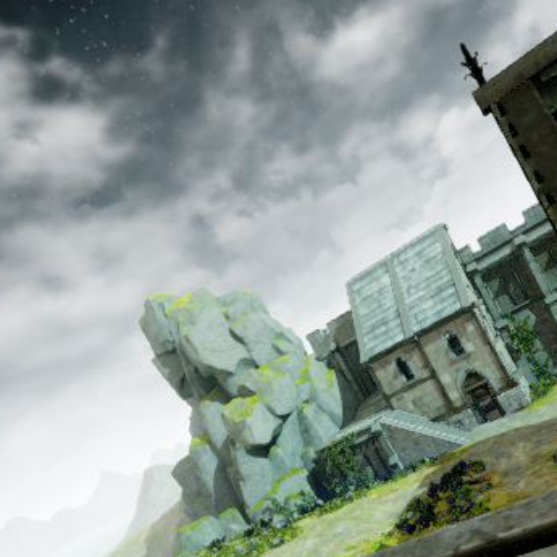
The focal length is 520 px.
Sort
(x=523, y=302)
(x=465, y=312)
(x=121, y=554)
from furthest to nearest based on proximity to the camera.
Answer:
(x=121, y=554)
(x=523, y=302)
(x=465, y=312)

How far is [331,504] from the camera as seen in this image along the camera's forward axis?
2943cm

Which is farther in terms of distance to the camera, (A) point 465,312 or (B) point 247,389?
(B) point 247,389

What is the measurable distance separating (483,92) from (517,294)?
92.5ft

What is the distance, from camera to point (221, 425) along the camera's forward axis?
42.0 metres

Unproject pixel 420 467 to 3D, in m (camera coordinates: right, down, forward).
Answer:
(8.75, 11.75, 29.63)

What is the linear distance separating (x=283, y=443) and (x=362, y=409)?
660cm

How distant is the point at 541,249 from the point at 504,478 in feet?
60.2

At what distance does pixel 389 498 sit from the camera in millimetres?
27383

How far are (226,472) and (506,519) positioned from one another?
40492 millimetres

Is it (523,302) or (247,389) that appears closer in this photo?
(523,302)

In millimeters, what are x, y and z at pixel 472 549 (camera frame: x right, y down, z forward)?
(1742, 2468, 4149)

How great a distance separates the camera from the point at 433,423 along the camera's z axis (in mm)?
32741

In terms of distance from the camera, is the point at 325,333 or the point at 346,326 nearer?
the point at 346,326

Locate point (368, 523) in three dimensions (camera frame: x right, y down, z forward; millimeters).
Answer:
(4652, 12863, 24963)

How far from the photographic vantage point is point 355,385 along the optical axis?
40.8 metres

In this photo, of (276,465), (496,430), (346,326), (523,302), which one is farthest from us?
(346,326)

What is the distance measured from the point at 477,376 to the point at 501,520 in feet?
97.0

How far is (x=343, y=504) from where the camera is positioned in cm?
2821

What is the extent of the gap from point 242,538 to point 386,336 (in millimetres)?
16232

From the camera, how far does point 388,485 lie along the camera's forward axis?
1177 inches

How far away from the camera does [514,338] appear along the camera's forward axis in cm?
3376

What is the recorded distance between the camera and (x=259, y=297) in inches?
1822
